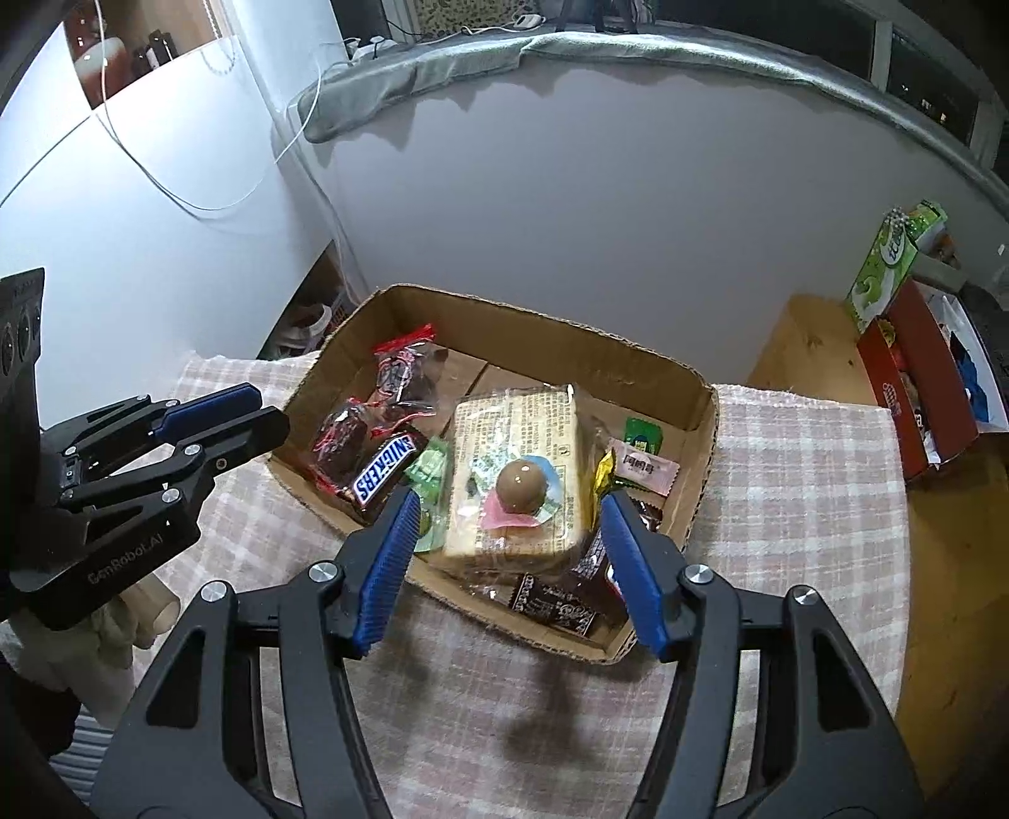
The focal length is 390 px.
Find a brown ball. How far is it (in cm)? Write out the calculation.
Location: (520, 487)
Edges: (520, 513), (522, 459)
Apparent span = √((522 − 520)² + (513 − 459)²) = 54 px
Real span ≈ 2.7 cm
Depth = focal length × real span ÷ apparent span = 390 × 2.7 ÷ 54 = 19.5 cm
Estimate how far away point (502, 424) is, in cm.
23.3
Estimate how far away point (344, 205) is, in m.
0.641
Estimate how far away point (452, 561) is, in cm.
20.3
